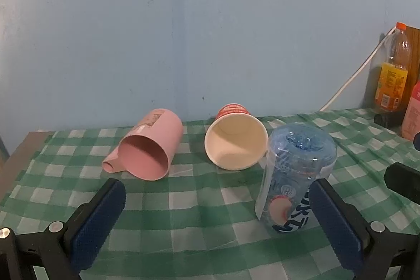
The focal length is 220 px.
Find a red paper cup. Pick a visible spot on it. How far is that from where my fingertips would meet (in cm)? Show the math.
Where the fingertips would meet: at (215, 172), depth ~ 13.1 cm
Red paper cup: at (235, 140), depth ~ 35.3 cm
Forward = object depth - fingertip depth = 35.3 - 13.1 = 22.2 cm
Right of the fingertips ~ 3.1 cm
Down from the fingertips ~ 0.7 cm
Distance = sqrt(forward**2 + right**2 + down**2) = sqrt(22.2**2 + 3.1**2 + 0.7**2) = 22.4 cm
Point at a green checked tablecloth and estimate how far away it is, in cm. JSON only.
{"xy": [199, 232], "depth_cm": 21.6}
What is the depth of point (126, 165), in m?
0.285
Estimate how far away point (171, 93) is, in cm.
42.1
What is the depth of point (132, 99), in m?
0.408
